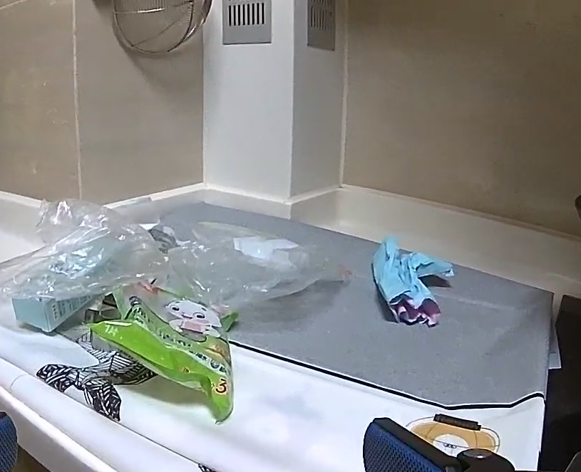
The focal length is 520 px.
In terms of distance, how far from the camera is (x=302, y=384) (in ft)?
1.231

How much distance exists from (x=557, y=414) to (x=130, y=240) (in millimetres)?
403

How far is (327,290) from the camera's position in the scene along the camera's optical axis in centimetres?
52.5

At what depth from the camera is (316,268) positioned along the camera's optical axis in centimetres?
53.5

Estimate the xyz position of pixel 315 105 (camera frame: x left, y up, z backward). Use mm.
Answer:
(-37, 174, -702)

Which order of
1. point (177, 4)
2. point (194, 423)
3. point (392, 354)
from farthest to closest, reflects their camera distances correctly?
point (177, 4), point (392, 354), point (194, 423)

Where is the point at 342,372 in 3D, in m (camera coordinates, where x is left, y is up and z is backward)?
(-0.041, -0.101, -0.389)

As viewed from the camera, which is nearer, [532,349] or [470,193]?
[532,349]

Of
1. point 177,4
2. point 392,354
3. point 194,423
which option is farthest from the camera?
point 177,4

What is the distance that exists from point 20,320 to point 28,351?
0.059m

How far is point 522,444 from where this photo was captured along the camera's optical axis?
305 millimetres

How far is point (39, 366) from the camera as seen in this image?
1.190 feet

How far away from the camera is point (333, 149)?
0.762 metres

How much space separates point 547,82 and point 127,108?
1.731ft

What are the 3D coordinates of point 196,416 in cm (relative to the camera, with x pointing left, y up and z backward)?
(5.9, -11.7, -32.8)

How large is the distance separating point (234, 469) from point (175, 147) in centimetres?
49.2

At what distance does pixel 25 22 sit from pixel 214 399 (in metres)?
0.539

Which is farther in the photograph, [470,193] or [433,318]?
[470,193]

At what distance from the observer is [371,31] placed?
0.718m

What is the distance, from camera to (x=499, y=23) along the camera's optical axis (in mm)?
620

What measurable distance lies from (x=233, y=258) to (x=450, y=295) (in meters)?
0.222

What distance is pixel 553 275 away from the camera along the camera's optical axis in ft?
2.054
